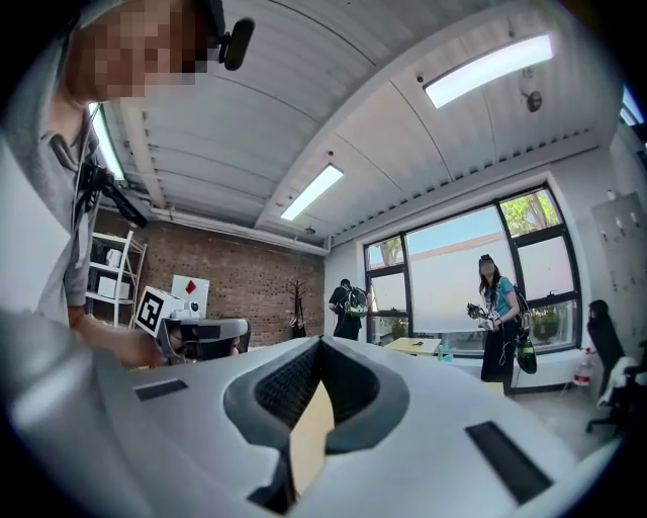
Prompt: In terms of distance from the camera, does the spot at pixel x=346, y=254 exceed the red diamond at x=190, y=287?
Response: yes

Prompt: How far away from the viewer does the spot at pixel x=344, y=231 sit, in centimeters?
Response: Depth: 344.5 cm.

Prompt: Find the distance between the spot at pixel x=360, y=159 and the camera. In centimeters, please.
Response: 160.7 cm or so.

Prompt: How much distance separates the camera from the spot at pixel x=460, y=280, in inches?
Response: The depth is 74.3 in.

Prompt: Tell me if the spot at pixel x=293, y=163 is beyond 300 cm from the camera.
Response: no

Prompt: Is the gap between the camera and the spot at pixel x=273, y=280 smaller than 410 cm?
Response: yes

